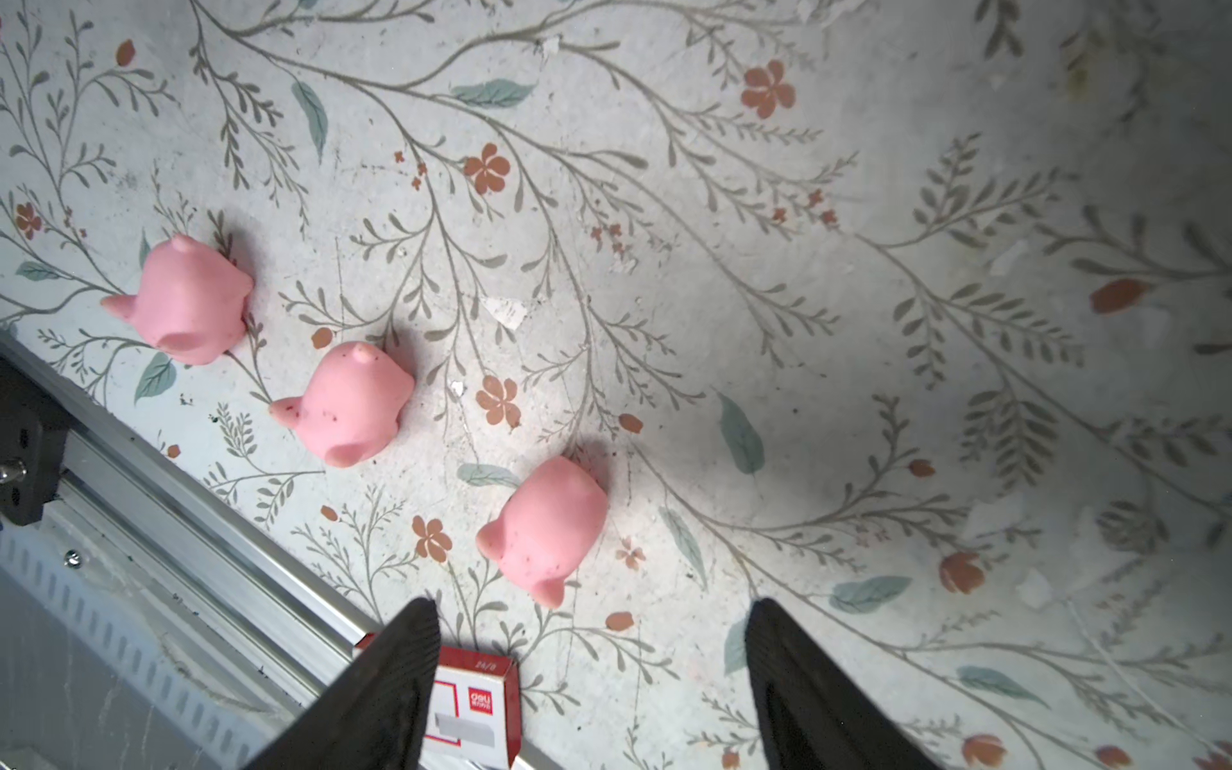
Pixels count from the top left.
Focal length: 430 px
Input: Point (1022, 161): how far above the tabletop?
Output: 0.000 metres
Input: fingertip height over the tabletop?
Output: 0.059 metres
